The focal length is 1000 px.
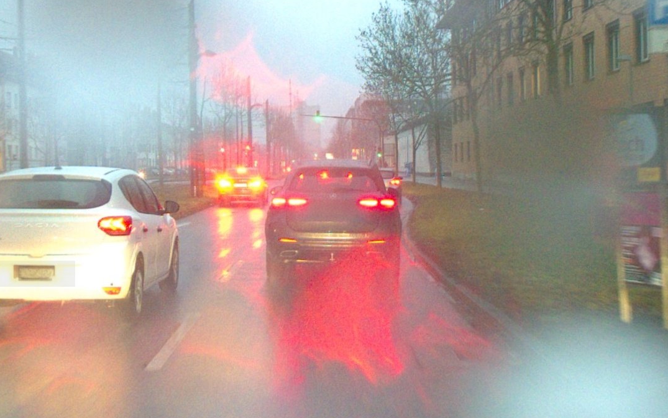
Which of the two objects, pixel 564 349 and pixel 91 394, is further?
pixel 91 394

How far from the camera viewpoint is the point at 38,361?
8.84 m

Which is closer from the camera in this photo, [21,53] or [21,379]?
[21,379]

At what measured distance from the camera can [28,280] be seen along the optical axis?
28.9ft

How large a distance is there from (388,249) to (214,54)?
32145 millimetres

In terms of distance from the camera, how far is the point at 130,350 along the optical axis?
8.96m

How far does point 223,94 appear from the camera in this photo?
63.2 m

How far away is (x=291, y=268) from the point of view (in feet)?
42.6

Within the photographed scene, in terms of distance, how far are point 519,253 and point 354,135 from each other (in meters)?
4.49

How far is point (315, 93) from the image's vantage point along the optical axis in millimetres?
12957

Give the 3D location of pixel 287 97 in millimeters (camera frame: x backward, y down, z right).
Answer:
(-12871, -1371, -597)

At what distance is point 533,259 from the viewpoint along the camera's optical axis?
14658 millimetres

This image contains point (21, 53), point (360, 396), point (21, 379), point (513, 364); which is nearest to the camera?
point (513, 364)

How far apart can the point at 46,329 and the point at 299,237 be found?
4.63 meters

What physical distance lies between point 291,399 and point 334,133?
127 inches

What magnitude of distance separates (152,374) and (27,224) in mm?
1671

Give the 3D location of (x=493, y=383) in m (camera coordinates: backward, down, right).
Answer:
(-7.42, 1.22, 1.17)

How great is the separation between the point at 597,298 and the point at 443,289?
258 cm

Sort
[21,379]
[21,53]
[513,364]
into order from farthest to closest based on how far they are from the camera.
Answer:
[21,53], [21,379], [513,364]

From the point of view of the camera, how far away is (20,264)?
885 centimetres

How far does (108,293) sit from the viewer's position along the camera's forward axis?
8.94 m

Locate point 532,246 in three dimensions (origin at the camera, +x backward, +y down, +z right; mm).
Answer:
(-17089, 594, 3372)

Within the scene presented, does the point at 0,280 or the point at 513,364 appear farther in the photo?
the point at 0,280
